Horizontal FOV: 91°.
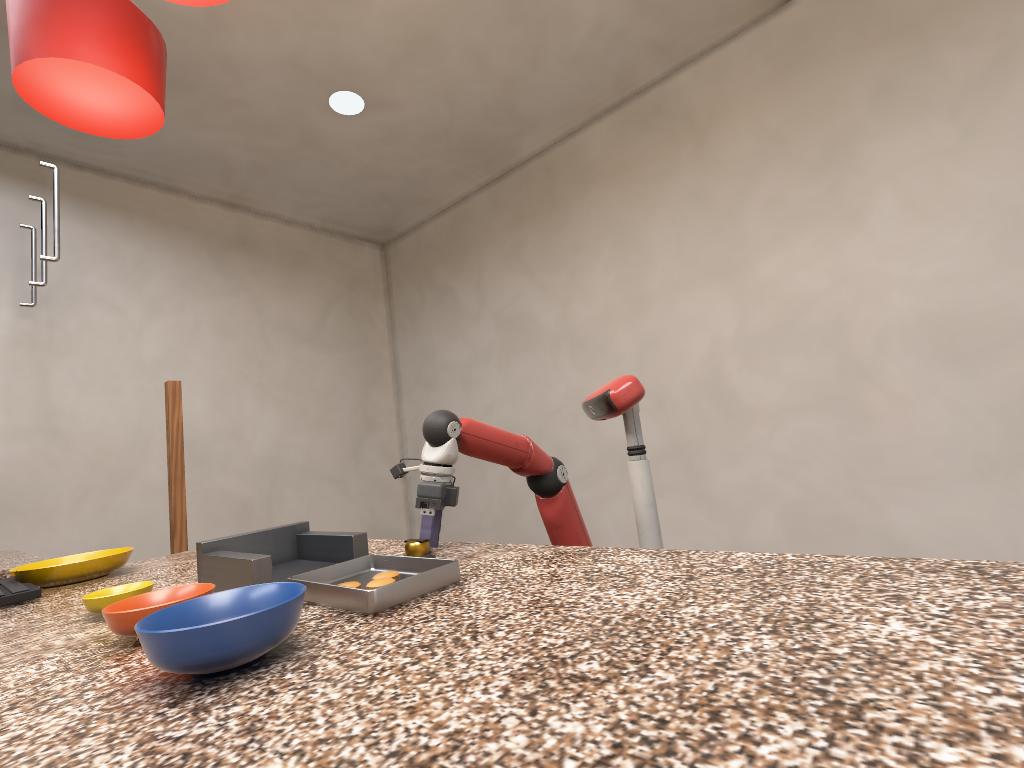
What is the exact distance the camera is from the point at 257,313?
3523 mm

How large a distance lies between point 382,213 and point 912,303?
3.373m

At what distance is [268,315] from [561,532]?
3141 millimetres

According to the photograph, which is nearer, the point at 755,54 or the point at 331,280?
the point at 755,54

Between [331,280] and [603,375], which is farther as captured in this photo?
[331,280]

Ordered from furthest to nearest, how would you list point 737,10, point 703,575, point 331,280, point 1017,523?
1. point 331,280
2. point 737,10
3. point 1017,523
4. point 703,575

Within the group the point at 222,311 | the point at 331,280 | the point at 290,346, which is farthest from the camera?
the point at 331,280

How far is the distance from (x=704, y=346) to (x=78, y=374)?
336.7cm

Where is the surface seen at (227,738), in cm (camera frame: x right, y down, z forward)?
(-20.0, 24.9, 35.2)

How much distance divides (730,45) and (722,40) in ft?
0.174

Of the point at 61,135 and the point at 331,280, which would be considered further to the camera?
the point at 331,280

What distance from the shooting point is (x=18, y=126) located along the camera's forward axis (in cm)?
254.9

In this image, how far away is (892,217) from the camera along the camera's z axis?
2.109 metres

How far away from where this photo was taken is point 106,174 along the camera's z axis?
299.2cm

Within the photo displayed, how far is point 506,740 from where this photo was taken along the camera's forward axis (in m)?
0.307

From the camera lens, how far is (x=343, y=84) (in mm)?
2542

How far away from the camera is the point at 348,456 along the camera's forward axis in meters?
3.854

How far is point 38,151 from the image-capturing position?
108.07 inches

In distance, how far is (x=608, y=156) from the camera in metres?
3.001

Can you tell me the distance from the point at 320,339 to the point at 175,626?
3.564 m

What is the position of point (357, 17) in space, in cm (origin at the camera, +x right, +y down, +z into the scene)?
(-67.0, -159.0, 217.5)

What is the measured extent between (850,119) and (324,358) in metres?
3.496

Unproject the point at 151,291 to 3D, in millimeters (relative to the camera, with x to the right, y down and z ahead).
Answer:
(-2200, -564, 3059)
